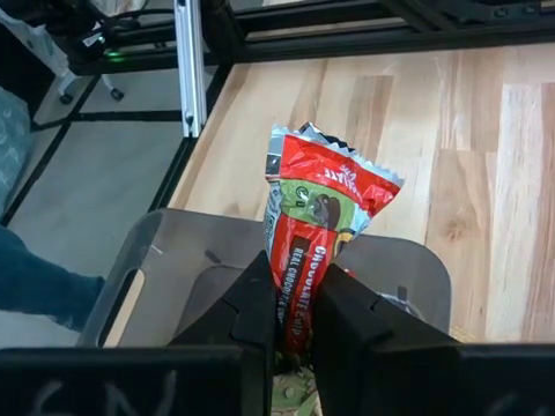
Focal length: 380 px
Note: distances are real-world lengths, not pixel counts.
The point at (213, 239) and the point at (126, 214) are one hundred thirty-eight centimetres apart.
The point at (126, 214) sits one hundred fifty-three centimetres from the camera.
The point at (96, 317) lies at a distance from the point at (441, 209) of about twenty-five centimetres.
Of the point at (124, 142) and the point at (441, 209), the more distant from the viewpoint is the point at (124, 142).
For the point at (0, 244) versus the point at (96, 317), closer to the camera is the point at (96, 317).
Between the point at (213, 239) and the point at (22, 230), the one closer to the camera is the point at (213, 239).
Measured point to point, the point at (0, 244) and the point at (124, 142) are one hundred twenty-six centimetres apart.
